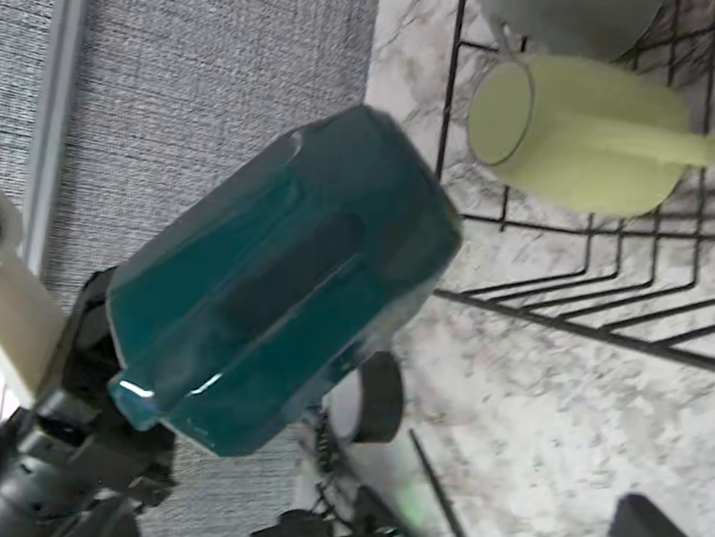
how long is the dark teal mug @ (277, 278) actually, not in the image
A: 0.745 m
B: 0.116 m
C: 0.215 m
D: 0.401 m
-> B
In the real world, how wide is the dark teal mug @ (277, 278)?
A: 0.015 m
B: 0.032 m
C: 0.007 m
D: 0.070 m
-> D
What distance separates the dark teal mug @ (277, 278) from the camera?
A: 0.162 m
B: 0.092 m
-> A
